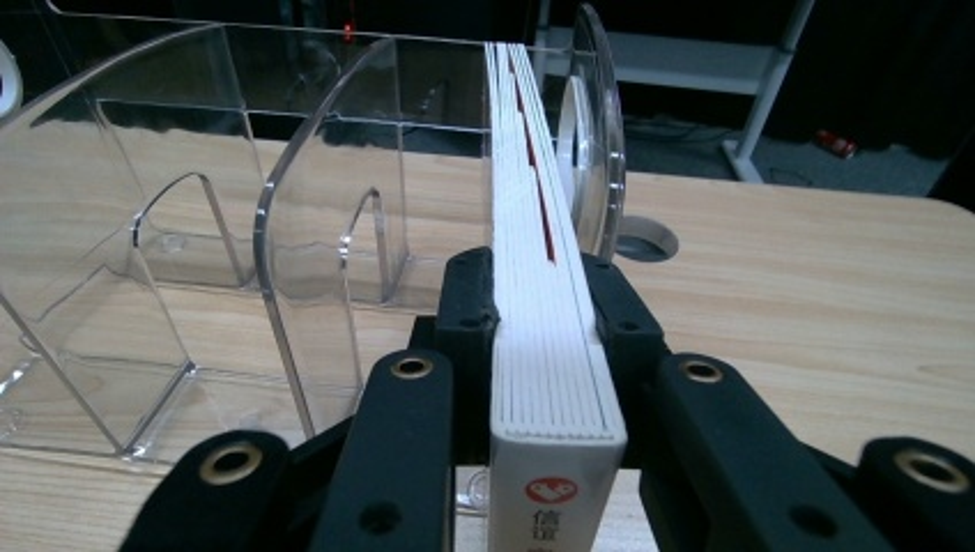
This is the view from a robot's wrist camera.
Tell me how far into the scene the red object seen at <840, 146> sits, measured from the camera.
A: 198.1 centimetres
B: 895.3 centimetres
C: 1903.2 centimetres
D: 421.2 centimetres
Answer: A
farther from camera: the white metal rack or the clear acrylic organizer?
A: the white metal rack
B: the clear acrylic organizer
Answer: A
